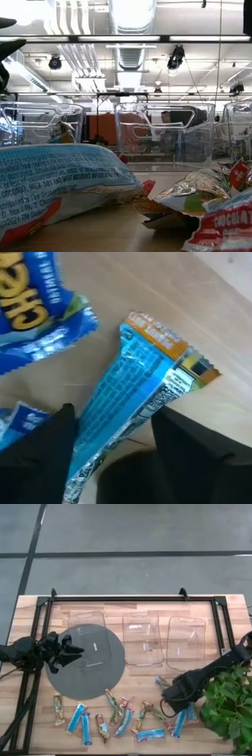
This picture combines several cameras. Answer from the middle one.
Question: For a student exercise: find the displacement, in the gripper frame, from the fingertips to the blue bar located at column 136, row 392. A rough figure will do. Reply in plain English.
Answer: The move that takes the tool tip to the blue bar located at column 136, row 392, in its own frame, is 0.00 m right, 0.02 m up and 0.02 m back.

